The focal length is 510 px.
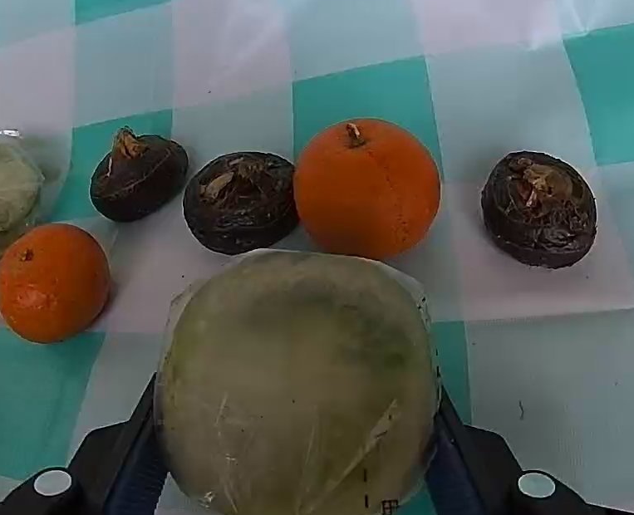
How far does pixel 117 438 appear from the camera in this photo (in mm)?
89

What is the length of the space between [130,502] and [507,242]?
122 millimetres

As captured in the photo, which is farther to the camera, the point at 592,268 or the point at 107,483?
the point at 592,268

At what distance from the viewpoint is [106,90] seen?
22.7 centimetres

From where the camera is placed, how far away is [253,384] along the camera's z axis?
9.6 cm

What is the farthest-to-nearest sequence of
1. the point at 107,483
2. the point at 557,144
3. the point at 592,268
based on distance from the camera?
the point at 557,144, the point at 592,268, the point at 107,483

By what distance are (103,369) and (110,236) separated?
6.0cm

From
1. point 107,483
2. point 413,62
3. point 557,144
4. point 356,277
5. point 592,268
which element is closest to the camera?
point 107,483

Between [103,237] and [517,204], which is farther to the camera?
[103,237]

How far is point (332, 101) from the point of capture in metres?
0.20

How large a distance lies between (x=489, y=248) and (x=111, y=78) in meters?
0.19

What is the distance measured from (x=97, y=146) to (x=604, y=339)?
221 millimetres

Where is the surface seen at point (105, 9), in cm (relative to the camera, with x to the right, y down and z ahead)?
(-10.6, -12.7, 22.3)

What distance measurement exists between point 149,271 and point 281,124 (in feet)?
0.26

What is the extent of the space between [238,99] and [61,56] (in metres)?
0.11

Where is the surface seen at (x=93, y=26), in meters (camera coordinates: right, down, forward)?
(-0.113, -0.119, 0.225)

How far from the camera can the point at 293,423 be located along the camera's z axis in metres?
0.09

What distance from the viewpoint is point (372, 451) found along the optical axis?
91 millimetres

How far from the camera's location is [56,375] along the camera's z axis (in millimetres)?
152

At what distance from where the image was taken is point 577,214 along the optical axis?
0.448 ft

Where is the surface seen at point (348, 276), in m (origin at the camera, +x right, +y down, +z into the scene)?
(0.007, 0.004, 0.112)

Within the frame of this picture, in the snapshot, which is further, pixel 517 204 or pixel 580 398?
pixel 517 204

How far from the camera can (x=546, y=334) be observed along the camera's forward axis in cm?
13.3
